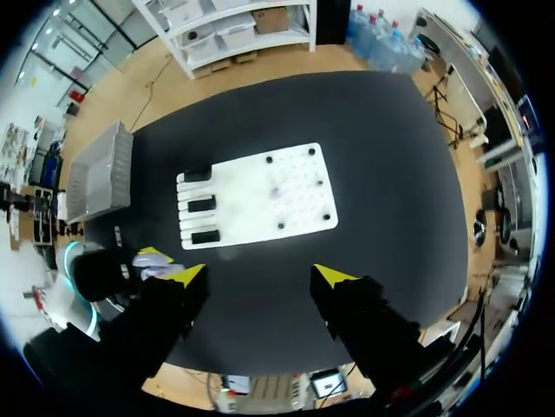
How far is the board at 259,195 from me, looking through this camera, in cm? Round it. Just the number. 33
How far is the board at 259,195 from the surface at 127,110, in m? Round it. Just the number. 2.20
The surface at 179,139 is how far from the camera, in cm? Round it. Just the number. 38
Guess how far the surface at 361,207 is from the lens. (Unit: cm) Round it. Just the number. 30
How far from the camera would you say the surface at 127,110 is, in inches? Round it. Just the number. 57
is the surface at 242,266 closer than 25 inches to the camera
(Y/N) Y.
